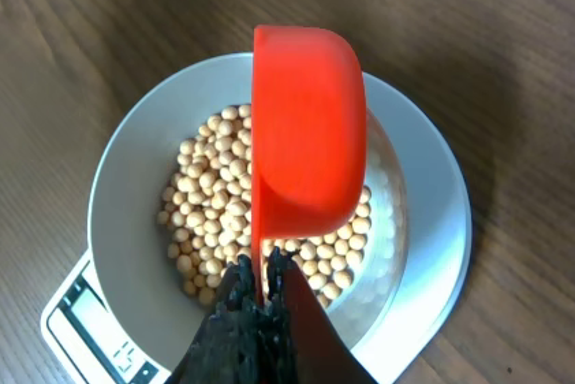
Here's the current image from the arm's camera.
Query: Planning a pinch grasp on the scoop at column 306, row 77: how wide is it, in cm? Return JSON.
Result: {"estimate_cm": 2.6}
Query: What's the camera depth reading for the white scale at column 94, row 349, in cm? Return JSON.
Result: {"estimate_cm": 23.5}
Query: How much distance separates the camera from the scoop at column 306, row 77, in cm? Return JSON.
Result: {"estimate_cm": 10.3}
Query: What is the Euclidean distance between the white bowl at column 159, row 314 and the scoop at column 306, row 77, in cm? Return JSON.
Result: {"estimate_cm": 12.2}
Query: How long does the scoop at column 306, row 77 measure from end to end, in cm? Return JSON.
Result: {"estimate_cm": 5.3}
